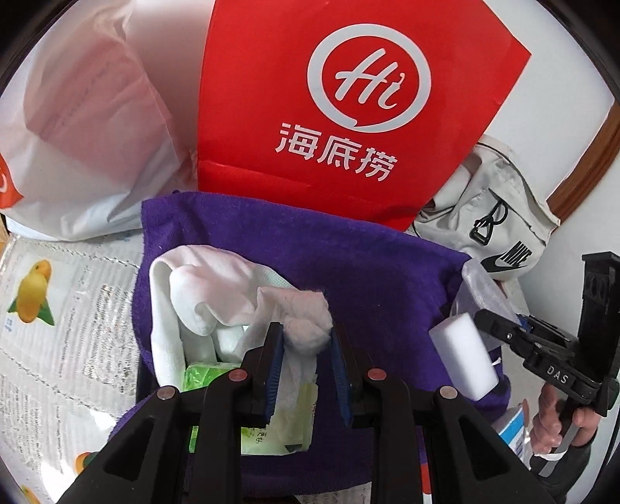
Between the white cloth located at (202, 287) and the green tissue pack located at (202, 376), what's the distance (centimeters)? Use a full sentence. The distance from the white cloth located at (202, 287) to the green tissue pack located at (202, 376) is 4.6 centimeters.
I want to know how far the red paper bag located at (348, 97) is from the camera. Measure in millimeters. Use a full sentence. The red paper bag located at (348, 97) appears at a camera distance of 128 millimeters.
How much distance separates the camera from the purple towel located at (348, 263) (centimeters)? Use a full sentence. The purple towel located at (348, 263) lies at roughly 22.4 centimeters from the camera.
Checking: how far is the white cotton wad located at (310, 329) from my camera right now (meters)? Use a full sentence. The white cotton wad located at (310, 329) appears at a camera distance of 0.119 meters.
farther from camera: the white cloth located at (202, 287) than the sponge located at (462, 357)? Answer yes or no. no
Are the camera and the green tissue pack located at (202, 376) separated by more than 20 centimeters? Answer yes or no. no
